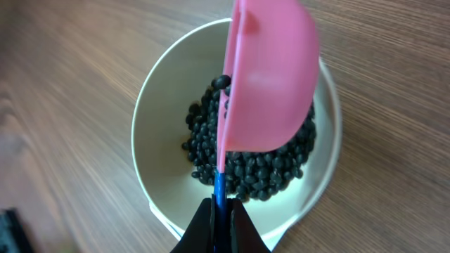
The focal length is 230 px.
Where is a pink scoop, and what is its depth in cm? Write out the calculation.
Pixel: (272, 44)
Endpoints: (232, 83), (313, 92)
Span in the image = sqrt((313 - 232)^2 + (92 - 83)^2) = 81 px
True span: about 2.9 cm
Depth = focal length * true span / span in the image = 230 * 2.9 / 81 = 8.2 cm
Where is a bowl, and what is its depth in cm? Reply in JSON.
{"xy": [188, 66], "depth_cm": 21.8}
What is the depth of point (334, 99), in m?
0.134
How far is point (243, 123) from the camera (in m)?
0.082
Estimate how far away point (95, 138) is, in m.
0.387
